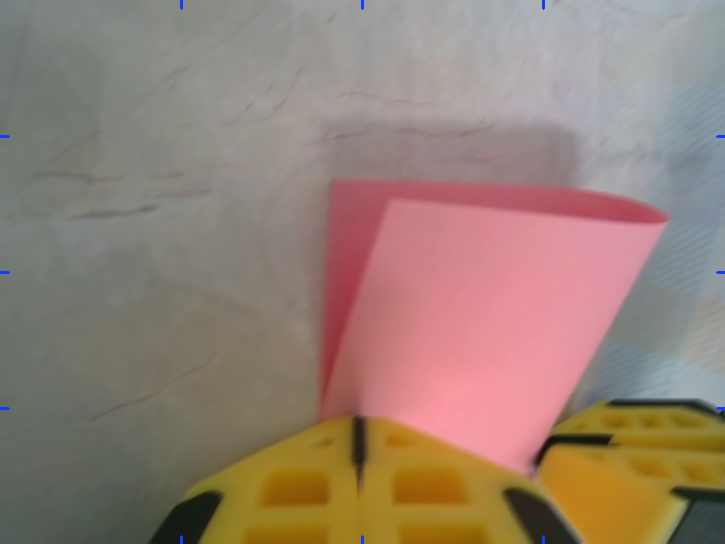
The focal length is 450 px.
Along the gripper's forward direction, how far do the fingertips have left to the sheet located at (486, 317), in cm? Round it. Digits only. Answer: 2
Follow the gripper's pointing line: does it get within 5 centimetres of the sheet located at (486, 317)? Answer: Yes
